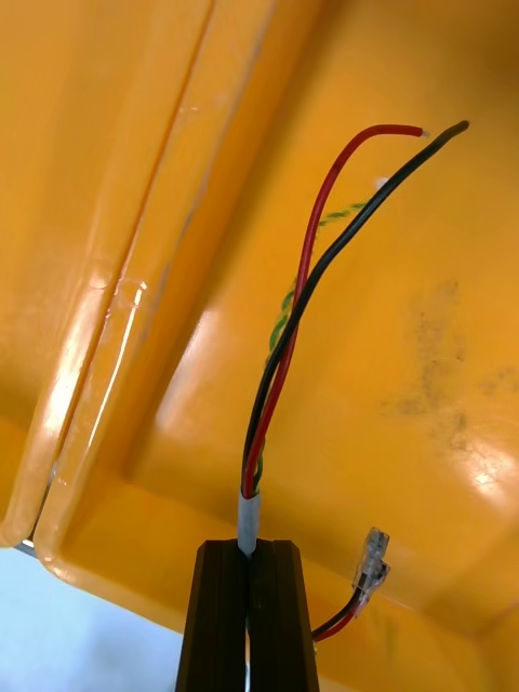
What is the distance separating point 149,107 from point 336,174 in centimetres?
8.9

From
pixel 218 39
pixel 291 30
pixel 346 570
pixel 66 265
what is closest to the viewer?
pixel 218 39

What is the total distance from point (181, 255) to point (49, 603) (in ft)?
1.08

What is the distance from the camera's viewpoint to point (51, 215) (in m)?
0.21

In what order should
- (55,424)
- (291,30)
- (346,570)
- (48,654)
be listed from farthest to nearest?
1. (48,654)
2. (346,570)
3. (55,424)
4. (291,30)

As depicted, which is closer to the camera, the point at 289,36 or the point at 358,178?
the point at 289,36

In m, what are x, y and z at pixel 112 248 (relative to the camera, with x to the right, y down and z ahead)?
(-0.048, -0.034, 0.149)

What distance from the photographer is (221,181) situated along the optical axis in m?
0.15

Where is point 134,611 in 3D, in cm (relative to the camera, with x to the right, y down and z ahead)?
(-6.2, 14.2, 22.6)

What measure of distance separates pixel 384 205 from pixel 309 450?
138mm

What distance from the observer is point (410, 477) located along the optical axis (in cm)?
24.4

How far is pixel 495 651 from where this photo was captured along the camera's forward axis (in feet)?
0.89

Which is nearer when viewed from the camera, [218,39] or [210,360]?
[218,39]

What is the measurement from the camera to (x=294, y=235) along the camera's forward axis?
7.93 inches

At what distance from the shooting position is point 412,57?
0.553 ft

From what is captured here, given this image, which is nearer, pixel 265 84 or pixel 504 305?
pixel 265 84

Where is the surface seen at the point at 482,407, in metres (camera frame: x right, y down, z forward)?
(0.121, 0.032, 0.221)

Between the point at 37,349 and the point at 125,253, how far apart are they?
0.13 m

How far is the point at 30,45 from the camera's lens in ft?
0.61

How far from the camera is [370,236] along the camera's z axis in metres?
0.20

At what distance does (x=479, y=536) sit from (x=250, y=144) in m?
0.25

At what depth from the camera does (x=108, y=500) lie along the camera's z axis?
0.26 metres

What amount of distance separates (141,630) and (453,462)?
0.901 ft
